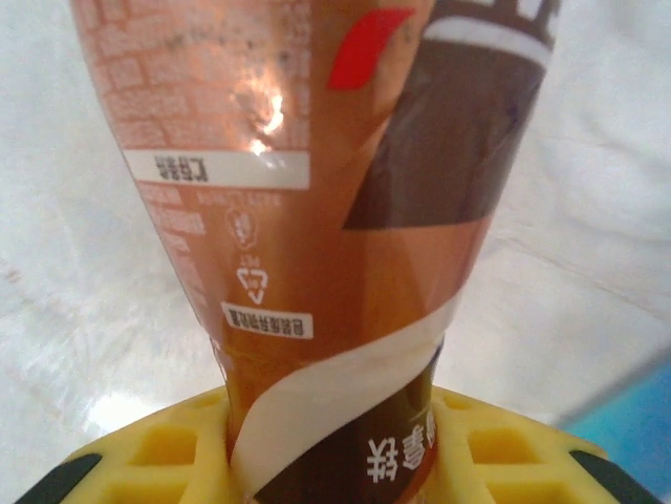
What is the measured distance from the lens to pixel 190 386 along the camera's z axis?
0.12 metres

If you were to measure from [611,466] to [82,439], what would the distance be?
0.13 meters

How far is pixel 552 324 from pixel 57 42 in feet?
0.53

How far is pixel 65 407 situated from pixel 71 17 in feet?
0.35

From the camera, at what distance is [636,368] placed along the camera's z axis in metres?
0.13

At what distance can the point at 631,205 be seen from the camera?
12.6 centimetres

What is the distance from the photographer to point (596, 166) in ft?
0.40

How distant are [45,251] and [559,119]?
150 millimetres

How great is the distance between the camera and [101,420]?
4.62 inches

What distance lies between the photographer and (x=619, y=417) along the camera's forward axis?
0.13 m

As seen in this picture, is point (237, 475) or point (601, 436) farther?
point (601, 436)

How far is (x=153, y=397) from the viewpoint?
118 millimetres

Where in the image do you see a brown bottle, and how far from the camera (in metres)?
[295, 158], 0.046 metres

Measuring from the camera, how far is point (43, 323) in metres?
0.11

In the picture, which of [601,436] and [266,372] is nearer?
[266,372]

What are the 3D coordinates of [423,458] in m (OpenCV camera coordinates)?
(0.015, 0.032, 0.063)

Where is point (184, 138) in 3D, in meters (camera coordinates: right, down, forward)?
(-0.017, -0.013, 0.047)
